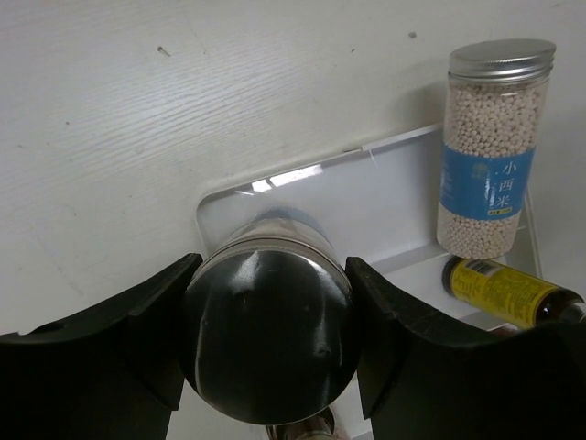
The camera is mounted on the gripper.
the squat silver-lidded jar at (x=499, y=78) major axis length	0.155 meters.
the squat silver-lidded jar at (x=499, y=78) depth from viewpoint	0.206 meters.
